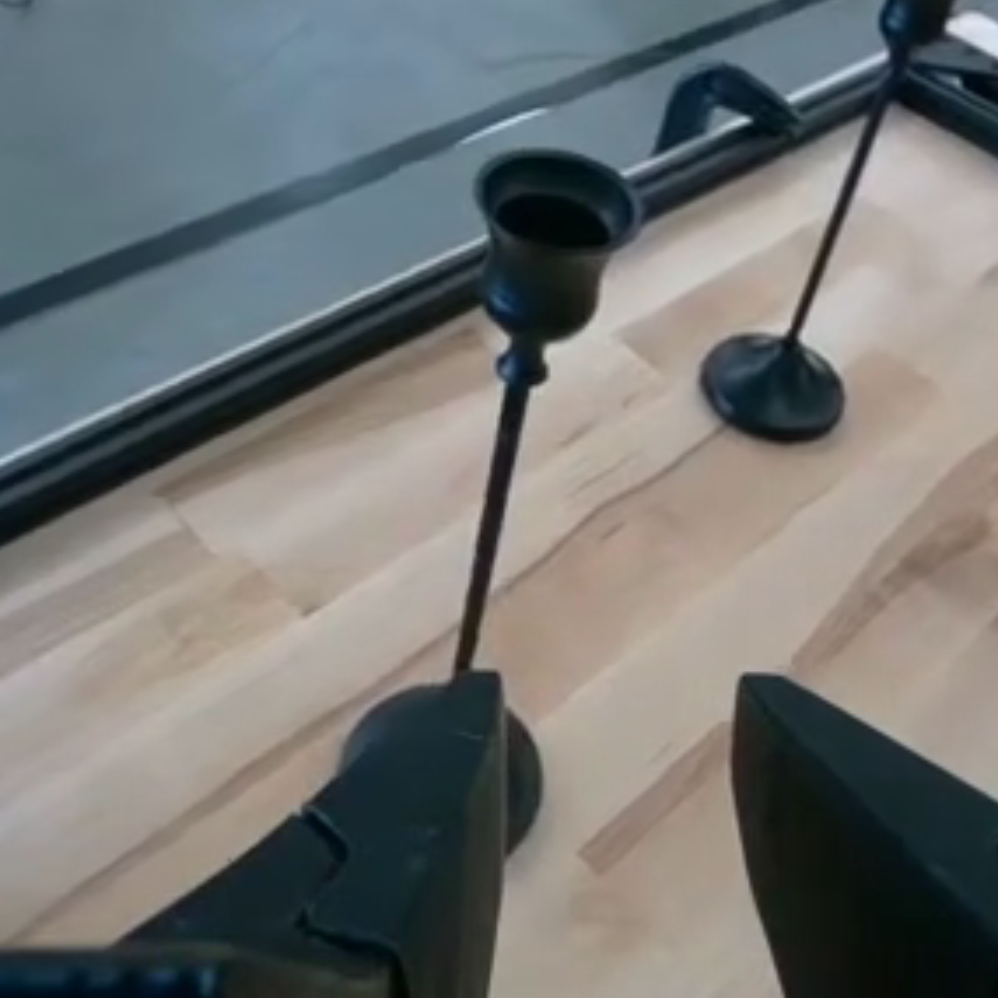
Planning a pinch grasp: is the dark round holder @ (772, 386) narrower than the 200 millimeters finger gap? Yes or no?

Yes.

I want to know how far the dark round holder @ (772, 386) is from the camera.

527 millimeters.

Distance, the dark round holder @ (772, 386) to the black stemmed holder @ (562, 208)?

Roughly 321 millimeters.

